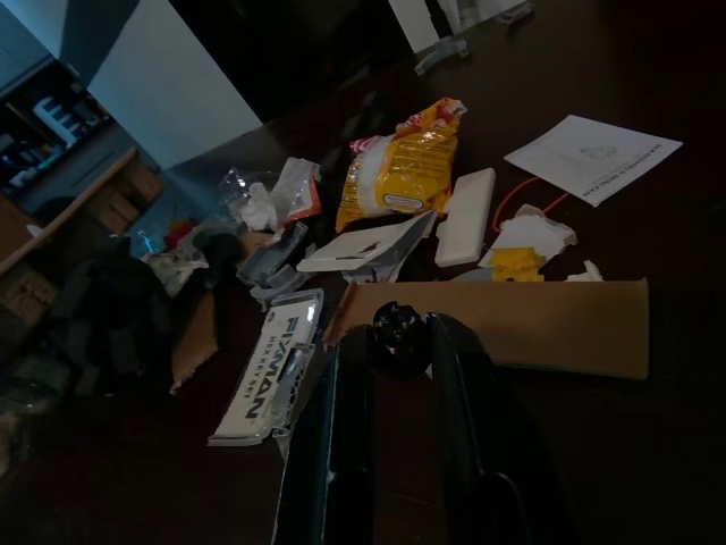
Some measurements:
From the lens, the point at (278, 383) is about 29.3 cm away.
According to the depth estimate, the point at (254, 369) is 32.1 cm from the camera.
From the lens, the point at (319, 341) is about 30.3 cm away.
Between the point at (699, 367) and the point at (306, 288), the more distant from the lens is the point at (306, 288).
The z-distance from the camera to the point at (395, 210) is 34.3 cm.
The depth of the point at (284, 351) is 31.6 cm.
